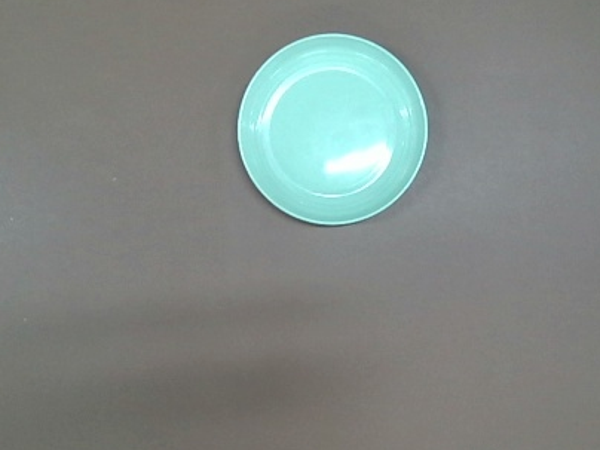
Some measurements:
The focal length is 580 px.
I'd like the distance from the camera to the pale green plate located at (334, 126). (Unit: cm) About 62.6 cm.
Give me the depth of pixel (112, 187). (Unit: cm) Looks like 64.7 cm.
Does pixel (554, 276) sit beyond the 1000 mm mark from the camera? No
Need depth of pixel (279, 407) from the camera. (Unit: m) It's about 0.630 m away.
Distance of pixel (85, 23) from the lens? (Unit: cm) About 65.0 cm.
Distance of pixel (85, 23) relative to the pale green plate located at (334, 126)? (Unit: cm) Close to 29.5 cm.
